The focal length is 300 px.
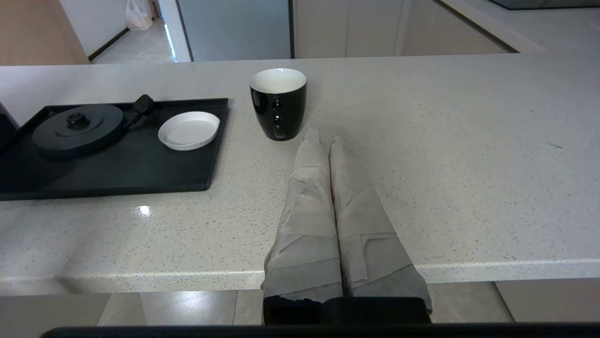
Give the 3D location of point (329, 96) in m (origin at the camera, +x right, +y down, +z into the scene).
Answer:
(0.055, -0.148, 0.603)

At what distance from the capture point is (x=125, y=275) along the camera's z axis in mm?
334

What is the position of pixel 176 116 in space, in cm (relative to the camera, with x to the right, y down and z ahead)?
(-22.2, -9.5, 52.3)

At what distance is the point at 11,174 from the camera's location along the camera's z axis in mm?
439

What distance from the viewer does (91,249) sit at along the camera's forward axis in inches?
13.98

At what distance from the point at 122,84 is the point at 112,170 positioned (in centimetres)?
27.8

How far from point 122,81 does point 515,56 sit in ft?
3.07

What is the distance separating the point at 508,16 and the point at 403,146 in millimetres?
836

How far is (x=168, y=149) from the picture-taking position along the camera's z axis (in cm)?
48.0

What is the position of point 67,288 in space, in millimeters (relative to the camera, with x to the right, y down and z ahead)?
(-273, 137, 342)

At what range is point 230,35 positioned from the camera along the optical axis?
1566 millimetres

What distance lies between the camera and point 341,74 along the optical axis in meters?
0.67

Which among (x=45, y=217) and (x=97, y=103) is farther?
(x=97, y=103)

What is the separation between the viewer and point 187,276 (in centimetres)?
33.7

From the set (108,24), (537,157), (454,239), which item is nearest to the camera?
(454,239)

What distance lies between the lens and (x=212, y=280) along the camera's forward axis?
342 millimetres

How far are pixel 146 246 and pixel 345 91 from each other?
0.46m

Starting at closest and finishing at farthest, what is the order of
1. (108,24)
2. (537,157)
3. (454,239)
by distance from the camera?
(454,239) → (537,157) → (108,24)

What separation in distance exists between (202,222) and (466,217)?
34.2cm

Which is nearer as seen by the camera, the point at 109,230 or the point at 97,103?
the point at 109,230

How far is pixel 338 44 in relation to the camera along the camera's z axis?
1.79 meters

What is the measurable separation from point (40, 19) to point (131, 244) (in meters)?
2.63
